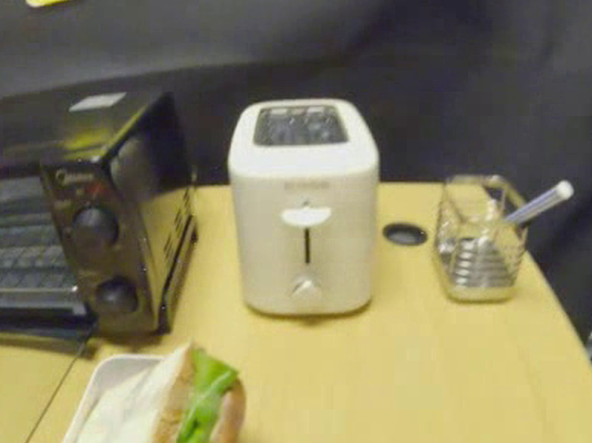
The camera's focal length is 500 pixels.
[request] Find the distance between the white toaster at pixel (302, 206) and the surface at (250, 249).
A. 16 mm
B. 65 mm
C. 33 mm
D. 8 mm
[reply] B
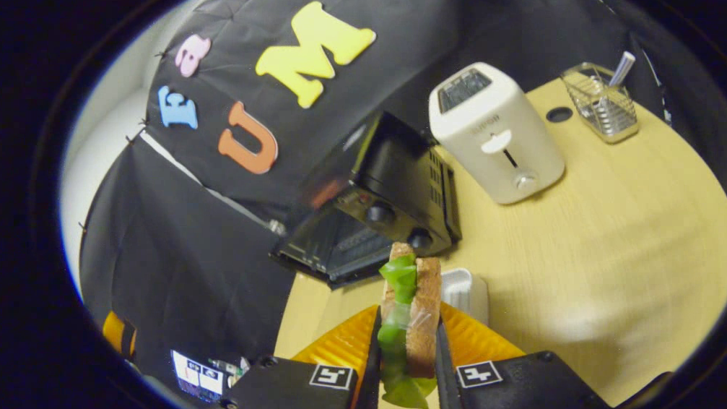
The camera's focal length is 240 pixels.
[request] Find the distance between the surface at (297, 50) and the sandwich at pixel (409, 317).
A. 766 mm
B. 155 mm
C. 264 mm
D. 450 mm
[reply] A
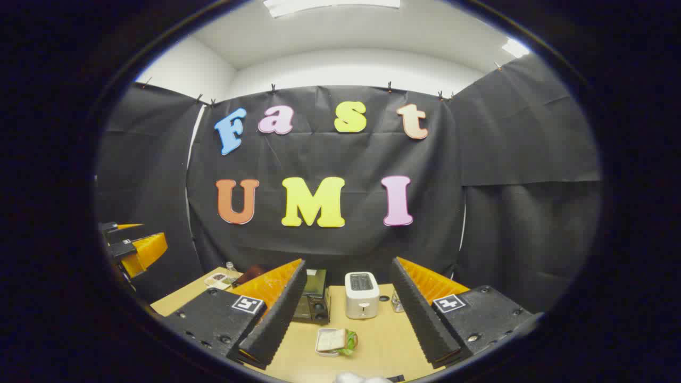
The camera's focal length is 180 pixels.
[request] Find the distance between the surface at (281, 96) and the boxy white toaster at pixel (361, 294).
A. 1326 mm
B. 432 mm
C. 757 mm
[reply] A
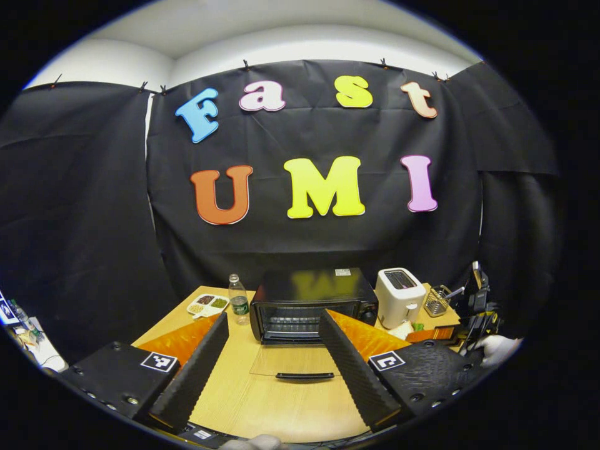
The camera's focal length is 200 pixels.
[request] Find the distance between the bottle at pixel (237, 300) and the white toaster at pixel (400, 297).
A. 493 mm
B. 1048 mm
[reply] A
